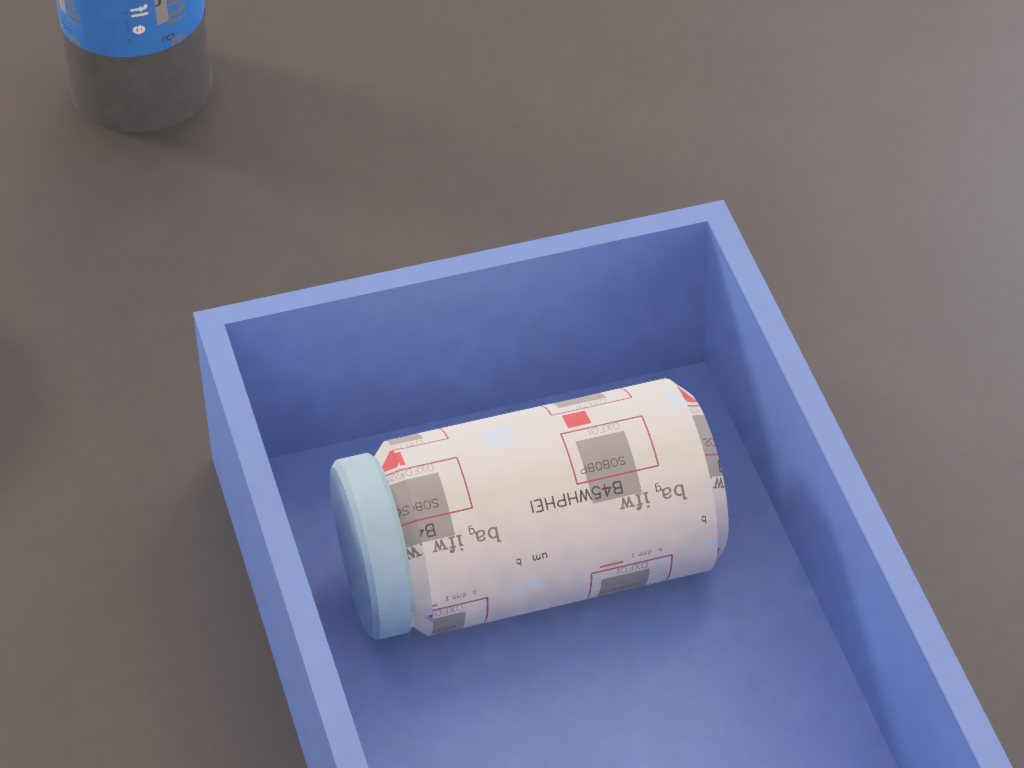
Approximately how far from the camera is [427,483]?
1.091 meters

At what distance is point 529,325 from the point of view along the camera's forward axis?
1.188 metres

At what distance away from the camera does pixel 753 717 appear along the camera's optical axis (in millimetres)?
1103

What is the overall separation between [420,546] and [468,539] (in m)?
0.017

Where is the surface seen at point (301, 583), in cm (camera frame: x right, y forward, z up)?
(-6.9, 105.6, -6.6)

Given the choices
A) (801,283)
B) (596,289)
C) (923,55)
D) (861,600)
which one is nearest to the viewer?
(861,600)

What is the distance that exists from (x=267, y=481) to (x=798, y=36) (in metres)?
0.394

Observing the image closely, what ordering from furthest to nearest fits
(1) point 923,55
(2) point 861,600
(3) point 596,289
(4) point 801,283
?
(1) point 923,55
(4) point 801,283
(3) point 596,289
(2) point 861,600

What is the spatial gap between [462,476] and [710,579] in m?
0.111

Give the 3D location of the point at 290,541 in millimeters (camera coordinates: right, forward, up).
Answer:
(-74, 1069, -52)

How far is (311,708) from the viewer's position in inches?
40.91

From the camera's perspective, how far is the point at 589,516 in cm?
109.6

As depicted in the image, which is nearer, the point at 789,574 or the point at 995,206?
the point at 789,574

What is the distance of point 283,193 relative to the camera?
130.9cm

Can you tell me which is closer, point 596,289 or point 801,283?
point 596,289

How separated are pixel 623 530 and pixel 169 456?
19.8 centimetres

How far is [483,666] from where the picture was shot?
112.3 cm

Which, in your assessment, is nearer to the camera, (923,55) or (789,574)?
(789,574)

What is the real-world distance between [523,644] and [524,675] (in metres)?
0.014

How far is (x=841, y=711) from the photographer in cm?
110.4

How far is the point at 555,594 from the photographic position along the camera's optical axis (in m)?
1.109

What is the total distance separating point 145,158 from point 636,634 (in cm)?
33.0

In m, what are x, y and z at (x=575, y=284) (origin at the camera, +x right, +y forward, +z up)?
(0.023, 1.181, 0.037)
